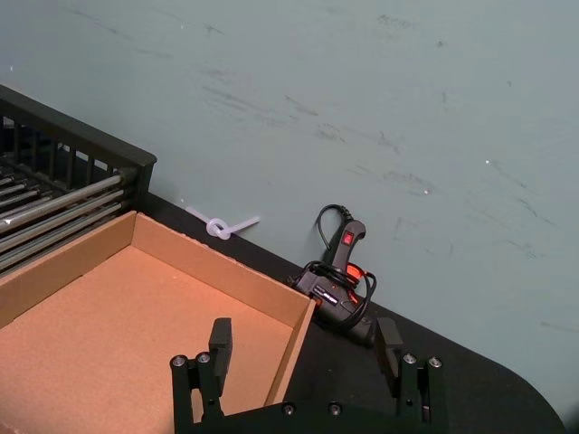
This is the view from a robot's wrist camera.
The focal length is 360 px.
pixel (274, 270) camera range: 42 cm
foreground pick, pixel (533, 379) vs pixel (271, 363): Pixel (271, 363)
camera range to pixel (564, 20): 29 cm
